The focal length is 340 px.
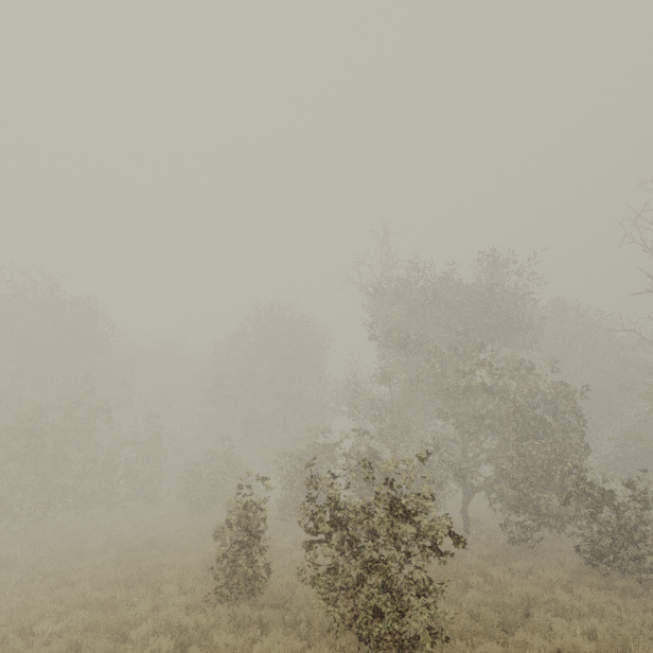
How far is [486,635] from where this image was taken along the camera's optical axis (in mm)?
7400

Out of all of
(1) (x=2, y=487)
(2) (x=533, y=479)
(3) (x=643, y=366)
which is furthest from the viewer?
(3) (x=643, y=366)

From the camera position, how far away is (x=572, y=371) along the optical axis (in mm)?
27904

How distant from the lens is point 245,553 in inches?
339

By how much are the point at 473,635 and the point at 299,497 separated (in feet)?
42.3

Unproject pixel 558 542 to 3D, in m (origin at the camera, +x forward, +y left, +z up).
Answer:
(13.74, -9.47, -8.83)

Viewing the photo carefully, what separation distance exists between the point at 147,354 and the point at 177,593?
1248 inches

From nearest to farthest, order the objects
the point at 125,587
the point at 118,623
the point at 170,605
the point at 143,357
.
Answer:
the point at 118,623
the point at 170,605
the point at 125,587
the point at 143,357

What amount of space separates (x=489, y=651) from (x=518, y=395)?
32.4ft

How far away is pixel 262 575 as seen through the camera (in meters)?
8.48

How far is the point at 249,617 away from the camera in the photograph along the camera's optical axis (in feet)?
26.6

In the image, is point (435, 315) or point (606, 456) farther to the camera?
point (606, 456)

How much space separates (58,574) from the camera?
33.1 ft

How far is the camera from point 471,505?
25.0 metres

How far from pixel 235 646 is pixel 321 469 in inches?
515

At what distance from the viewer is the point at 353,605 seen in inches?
239

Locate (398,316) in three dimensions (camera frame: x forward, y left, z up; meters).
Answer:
(17.28, -3.67, 0.48)

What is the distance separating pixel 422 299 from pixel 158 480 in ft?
69.4

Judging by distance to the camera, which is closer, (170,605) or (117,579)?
(170,605)

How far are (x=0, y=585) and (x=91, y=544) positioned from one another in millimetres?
3586

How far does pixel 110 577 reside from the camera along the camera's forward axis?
10.3 meters

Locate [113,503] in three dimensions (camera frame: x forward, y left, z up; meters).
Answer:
(20.48, 12.70, -10.60)

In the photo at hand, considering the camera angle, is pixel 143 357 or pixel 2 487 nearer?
pixel 2 487
